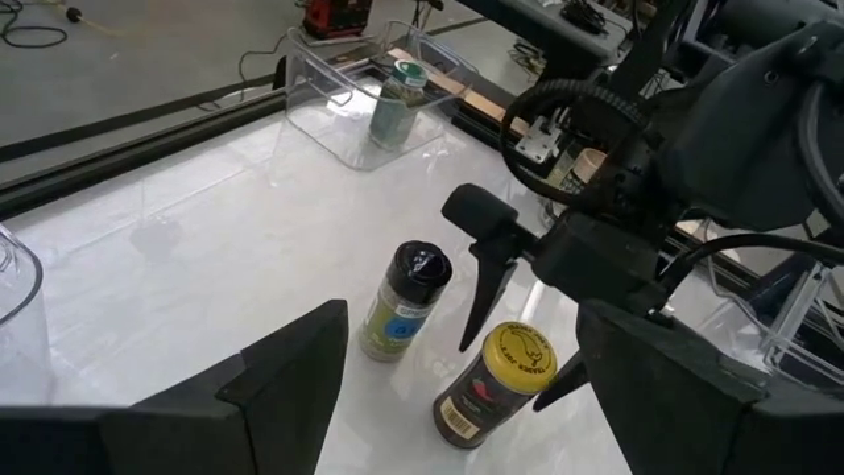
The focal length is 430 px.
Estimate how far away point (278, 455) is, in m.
0.068
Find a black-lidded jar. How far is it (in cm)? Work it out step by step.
Location: (404, 302)
Edges: (379, 289), (428, 314)
Span in pixels = sqrt((428 - 379)**2 + (314 - 289)**2) = 55 px
True span ~ 4.1 cm
Depth = focal length * true span / span in pixels = 430 * 4.1 / 55 = 32.1 cm
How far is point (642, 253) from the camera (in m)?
0.213
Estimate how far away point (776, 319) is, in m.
0.579
